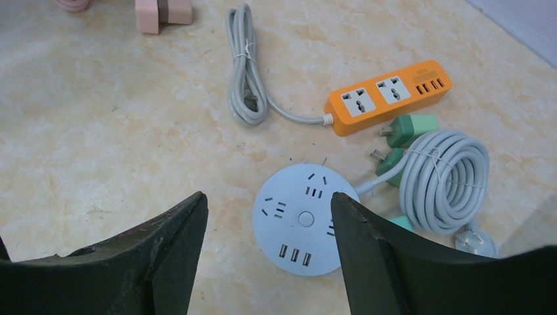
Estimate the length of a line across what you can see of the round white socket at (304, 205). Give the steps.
True span ~ 10.6 cm
Edge pixels: (287, 270), (316, 164)
Span in pixels = sqrt((316 - 287)**2 + (270 - 164)**2) = 110 px
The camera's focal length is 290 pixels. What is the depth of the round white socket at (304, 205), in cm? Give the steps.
Depth = focal length * true span / span in pixels = 290 * 10.6 / 110 = 27.9 cm
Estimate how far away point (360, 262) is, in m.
0.101
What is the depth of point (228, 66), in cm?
38.9
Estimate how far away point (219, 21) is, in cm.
41.9
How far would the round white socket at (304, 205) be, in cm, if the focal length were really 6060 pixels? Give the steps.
Depth = focal length * true span / span in pixels = 6060 * 10.6 / 110 = 584.0 cm
